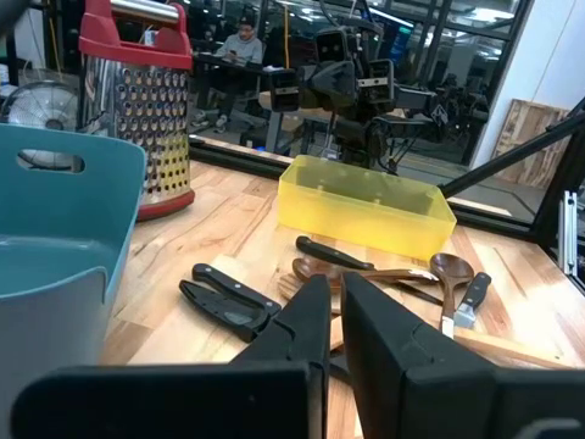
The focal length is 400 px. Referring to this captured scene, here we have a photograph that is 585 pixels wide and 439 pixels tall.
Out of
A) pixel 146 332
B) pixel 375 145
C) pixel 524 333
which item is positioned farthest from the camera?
pixel 375 145

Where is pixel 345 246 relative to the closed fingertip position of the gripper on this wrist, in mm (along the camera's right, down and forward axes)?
(62, 18, 446)

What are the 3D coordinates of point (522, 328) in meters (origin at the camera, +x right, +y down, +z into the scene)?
(0.264, 0.126, 0.443)

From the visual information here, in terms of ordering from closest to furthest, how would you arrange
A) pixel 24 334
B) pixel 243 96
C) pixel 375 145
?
pixel 24 334
pixel 375 145
pixel 243 96

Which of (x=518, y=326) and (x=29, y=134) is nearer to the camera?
(x=29, y=134)

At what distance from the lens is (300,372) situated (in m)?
0.037

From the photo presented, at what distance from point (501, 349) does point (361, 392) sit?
0.383 metres

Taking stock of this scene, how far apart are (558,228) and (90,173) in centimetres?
72.4

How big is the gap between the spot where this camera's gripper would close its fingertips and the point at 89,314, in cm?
16.1

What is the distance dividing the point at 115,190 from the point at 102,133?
9.2 cm

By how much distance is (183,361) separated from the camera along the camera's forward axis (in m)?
0.310

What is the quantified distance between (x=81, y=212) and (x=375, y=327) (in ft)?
1.353

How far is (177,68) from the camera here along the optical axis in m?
0.478

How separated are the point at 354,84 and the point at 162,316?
15.22 inches

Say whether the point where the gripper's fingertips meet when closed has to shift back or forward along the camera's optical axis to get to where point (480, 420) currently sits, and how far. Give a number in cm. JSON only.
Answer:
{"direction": "back", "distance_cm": 6.9}

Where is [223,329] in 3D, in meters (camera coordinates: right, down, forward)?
(-0.061, 0.098, 0.351)

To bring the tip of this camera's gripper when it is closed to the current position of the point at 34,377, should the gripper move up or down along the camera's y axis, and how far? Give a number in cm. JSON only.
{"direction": "down", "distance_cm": 5.8}

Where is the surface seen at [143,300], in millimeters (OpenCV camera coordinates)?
(-138, 75, 368)

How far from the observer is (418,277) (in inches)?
19.10

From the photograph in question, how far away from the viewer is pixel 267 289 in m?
0.422

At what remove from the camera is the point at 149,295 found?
375 mm

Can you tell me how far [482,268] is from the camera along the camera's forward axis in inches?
22.41

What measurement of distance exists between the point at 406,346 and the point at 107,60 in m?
0.459

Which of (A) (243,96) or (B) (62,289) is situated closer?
(B) (62,289)

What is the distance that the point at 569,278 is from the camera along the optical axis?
597mm

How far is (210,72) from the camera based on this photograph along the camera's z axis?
14.738 ft
